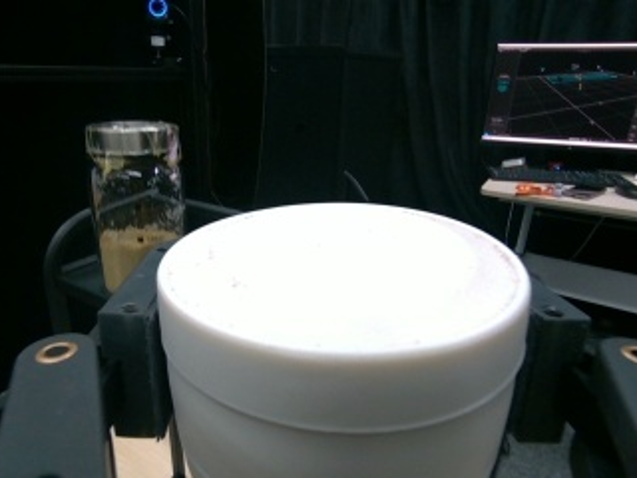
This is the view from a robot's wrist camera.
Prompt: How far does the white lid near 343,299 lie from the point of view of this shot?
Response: 64 millimeters or so.

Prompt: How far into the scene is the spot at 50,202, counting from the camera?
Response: It's 1167 millimeters away.

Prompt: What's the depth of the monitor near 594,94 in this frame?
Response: Estimated at 1583 millimeters.

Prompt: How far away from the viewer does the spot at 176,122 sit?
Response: Close to 1472 millimeters.

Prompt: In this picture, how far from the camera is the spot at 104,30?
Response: Somewhere near 1153 millimeters.

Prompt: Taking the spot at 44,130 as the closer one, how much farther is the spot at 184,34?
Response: It's 257 millimeters deeper.

